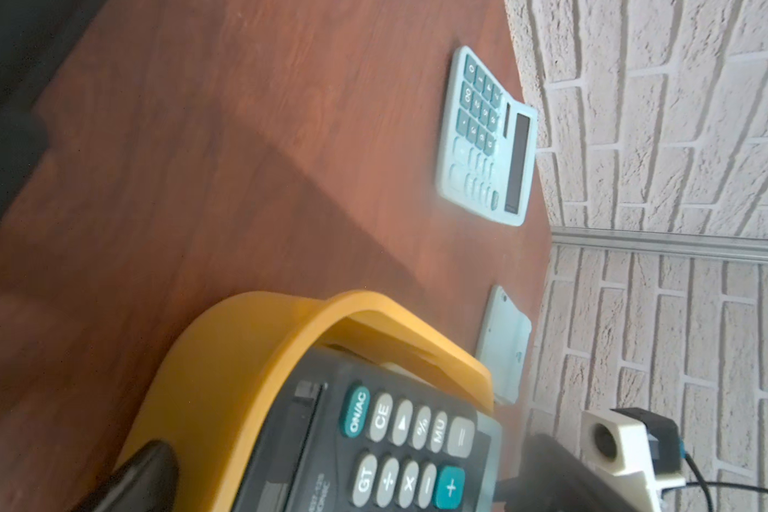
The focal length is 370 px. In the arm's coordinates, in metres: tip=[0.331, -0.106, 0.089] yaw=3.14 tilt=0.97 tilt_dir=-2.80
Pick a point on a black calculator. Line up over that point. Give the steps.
Black calculator: at (373, 466)
Spot straight below the gripper: (291, 415)
Gap right in the picture ≈ 0.032 m
Gap up in the picture ≈ -0.034 m
Picture right, in the arm's axes = (cos(yaw), sin(yaw)) = (cos(3.14), sin(3.14)) = (-1.000, 0.002)
Picture up, in the arm's axes = (-sin(yaw), cos(yaw)) = (-0.002, -1.000)
Move = gap right × picture right + gap up × picture up = 0.032 × (-1.000, 0.002) + (-0.034) × (-0.002, -1.000) = (-0.032, 0.034) m
Target = tip + move = (0.331, -0.106) + (-0.032, 0.034) = (0.299, -0.072) m
Length of the move = √((-0.032)² + 0.034²) = 0.047 m
Already lined up (within 0.02 m)? 0.047 ≥ 0.02, so no
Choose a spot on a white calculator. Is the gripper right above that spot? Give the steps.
White calculator: at (486, 166)
Spot straight below the gripper: (291, 415)
Gap right in the picture ≈ 0.285 m
Gap up in the picture ≈ 0.067 m
Picture right, in the arm's axes = (cos(yaw), sin(yaw)) = (cos(3.14), sin(3.14)) = (-1.000, 0.002)
Picture up, in the arm's axes = (-sin(yaw), cos(yaw)) = (-0.002, -1.000)
Move = gap right × picture right + gap up × picture up = 0.285 × (-1.000, 0.002) + 0.067 × (-0.002, -1.000) = (-0.285, -0.066) m
Target = tip + move = (0.331, -0.106) + (-0.285, -0.066) = (0.046, -0.172) m
Length of the move = √((-0.285)² + (-0.066)²) = 0.293 m
Lined up (within 0.02 m)? 0.293 ≥ 0.02, so no
